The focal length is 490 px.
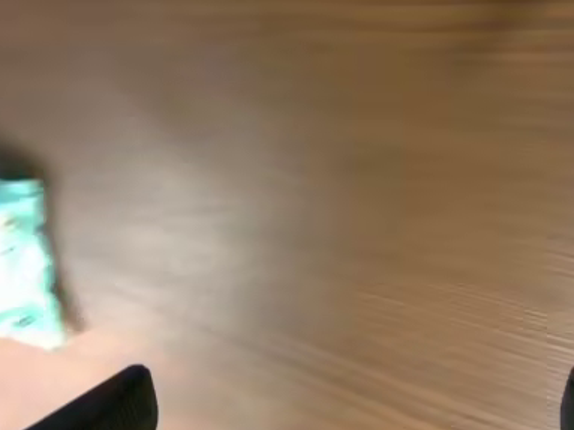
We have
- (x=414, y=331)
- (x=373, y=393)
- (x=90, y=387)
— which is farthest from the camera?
(x=90, y=387)

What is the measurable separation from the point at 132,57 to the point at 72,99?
53 millimetres

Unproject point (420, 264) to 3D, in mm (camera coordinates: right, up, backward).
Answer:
(52, -19, -183)

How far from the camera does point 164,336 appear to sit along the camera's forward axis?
0.29 meters

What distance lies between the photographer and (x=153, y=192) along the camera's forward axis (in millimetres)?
252

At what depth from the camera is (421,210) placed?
0.573ft

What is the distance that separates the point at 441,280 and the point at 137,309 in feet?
0.62

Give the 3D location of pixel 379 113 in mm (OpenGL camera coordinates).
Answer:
(33, 36, -170)

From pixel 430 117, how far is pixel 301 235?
3.05 inches

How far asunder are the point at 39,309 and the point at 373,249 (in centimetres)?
24.6

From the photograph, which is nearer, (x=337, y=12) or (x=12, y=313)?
(x=337, y=12)

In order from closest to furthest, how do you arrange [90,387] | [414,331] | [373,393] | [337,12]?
[337,12], [414,331], [373,393], [90,387]

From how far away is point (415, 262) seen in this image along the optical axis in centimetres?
18.4

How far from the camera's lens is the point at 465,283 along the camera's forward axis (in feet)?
0.58

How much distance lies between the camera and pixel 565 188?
14.4 centimetres

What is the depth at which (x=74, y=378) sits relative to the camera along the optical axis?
1.244ft

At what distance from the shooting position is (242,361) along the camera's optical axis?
265 mm

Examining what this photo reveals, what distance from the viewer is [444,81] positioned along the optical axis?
0.15m

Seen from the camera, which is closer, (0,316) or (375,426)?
(375,426)

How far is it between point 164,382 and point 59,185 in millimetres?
134

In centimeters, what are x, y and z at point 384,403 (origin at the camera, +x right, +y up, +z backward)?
(4.5, -8.7, -22.0)

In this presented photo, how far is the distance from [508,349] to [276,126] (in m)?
0.12

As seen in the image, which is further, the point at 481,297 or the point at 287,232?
the point at 287,232
